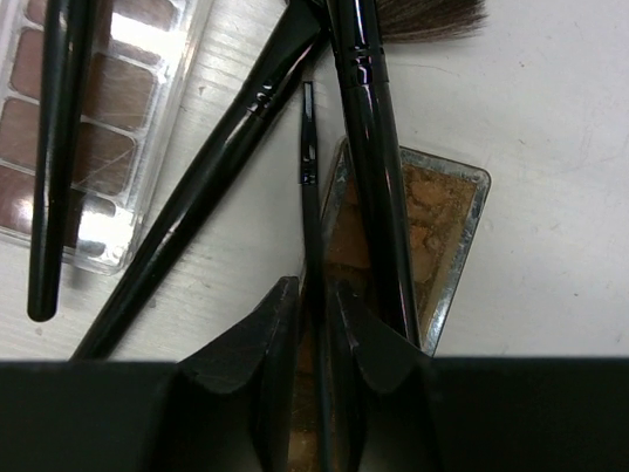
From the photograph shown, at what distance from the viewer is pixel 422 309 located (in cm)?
16.2

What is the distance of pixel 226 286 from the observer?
157 mm

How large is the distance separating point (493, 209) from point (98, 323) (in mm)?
140

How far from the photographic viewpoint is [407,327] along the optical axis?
149mm

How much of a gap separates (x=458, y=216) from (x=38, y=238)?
0.432ft

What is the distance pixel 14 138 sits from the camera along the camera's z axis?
0.138 m

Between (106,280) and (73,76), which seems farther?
(106,280)

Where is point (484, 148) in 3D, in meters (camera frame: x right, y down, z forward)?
(0.058, -0.030, 0.157)

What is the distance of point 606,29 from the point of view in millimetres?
153

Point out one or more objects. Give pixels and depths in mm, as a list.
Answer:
- short black brush [59, 120]: 128 mm
- pink palette [117, 84]: 136 mm
- thin black brush [308, 166]: 148 mm
- brown palette [445, 225]: 155 mm

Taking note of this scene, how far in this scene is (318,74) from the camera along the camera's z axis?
14.5 cm

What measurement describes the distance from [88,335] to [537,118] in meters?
0.168

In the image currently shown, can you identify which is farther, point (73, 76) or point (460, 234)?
point (460, 234)

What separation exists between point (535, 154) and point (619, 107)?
0.112 feet

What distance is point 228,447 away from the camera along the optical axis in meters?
0.054

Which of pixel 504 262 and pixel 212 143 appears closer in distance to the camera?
pixel 212 143

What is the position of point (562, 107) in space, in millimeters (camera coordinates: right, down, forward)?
(86, -45, 158)

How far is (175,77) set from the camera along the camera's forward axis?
0.139 metres
